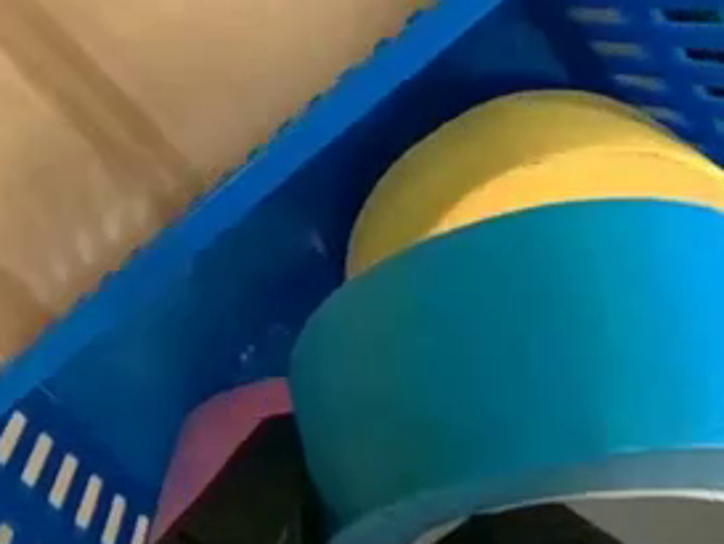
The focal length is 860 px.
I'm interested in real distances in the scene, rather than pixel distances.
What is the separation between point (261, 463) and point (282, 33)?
89 mm

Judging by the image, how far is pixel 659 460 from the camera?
76 millimetres

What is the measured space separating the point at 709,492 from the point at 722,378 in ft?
0.043

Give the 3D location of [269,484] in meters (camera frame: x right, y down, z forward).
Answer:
(-0.009, 0.021, 0.083)

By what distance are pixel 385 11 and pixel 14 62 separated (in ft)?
0.216

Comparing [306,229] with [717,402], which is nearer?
[717,402]

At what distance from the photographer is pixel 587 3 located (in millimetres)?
142

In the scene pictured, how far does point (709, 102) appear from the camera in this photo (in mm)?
134

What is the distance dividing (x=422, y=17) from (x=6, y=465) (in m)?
0.110

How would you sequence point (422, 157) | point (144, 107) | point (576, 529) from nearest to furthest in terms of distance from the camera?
1. point (576, 529)
2. point (422, 157)
3. point (144, 107)

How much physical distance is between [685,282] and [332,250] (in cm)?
9.2

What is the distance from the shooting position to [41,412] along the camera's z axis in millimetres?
165

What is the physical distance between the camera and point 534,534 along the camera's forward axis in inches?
2.88

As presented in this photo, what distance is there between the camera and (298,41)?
0.154 m

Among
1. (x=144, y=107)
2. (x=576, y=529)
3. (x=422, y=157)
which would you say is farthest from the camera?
(x=144, y=107)

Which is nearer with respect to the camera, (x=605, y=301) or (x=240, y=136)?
(x=605, y=301)

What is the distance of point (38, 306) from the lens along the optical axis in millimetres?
164

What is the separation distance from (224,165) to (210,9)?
0.093 feet

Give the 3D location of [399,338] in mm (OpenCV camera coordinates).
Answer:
(4, 7, 86)

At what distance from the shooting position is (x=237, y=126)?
0.517ft

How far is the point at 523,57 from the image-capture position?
0.527ft

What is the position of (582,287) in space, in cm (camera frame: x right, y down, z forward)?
(2.0, 0.2, 8.3)

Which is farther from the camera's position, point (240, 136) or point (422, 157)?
point (240, 136)
